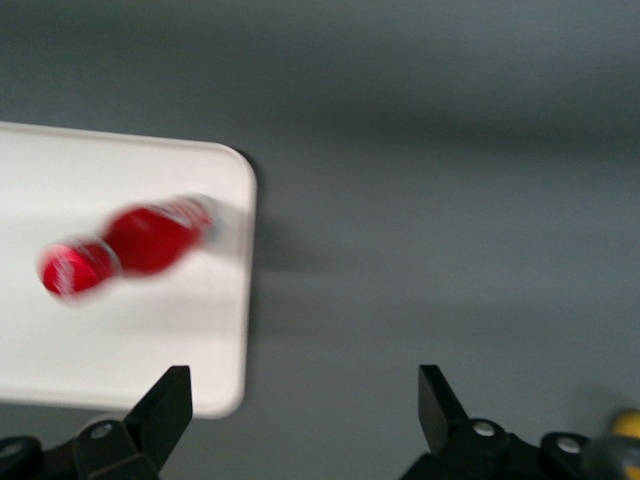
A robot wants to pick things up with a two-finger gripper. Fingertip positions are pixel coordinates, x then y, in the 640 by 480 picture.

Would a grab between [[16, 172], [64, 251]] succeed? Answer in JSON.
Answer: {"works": false, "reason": "finger_hits_object"}

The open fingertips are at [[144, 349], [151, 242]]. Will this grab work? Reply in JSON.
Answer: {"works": false, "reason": "slips"}

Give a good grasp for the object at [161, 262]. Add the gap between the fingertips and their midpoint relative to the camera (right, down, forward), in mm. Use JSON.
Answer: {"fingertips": [[99, 214], [137, 293]], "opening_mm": 52, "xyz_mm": [-124, 8, 230]}

